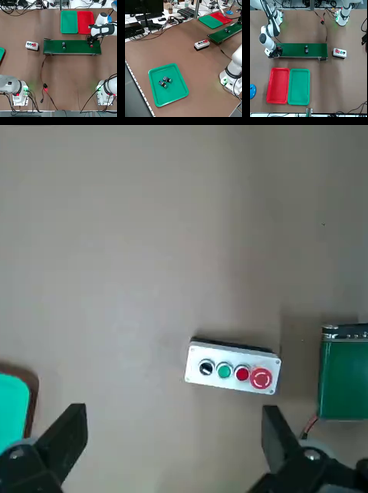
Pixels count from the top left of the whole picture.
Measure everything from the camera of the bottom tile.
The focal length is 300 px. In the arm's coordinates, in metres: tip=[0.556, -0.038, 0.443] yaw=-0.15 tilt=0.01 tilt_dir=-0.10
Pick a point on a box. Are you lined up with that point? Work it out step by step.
Box: pixel (231, 370)
Where the gripper would land: (189, 310)
Gap right in the picture ≈ 0.076 m
Gap up in the picture ≈ -0.102 m
Picture right, in the arm's axes = (cos(yaw), sin(yaw)) = (cos(-0.15), sin(-0.15)) = (0.989, -0.149)
Picture up, in the arm's axes = (-sin(yaw), cos(yaw)) = (0.149, 0.989)
Move = gap right × picture right + gap up × picture up = 0.076 × (0.989, -0.149) + (-0.102) × (0.149, 0.989) = (0.060, -0.112) m
Goal = tip + move = (0.556, -0.038) + (0.060, -0.112) = (0.616, -0.150) m
Length of the move = √(0.060² + (-0.112)²) = 0.127 m
Lined up (within 0.02 m)? 0.127 ≥ 0.02, so no
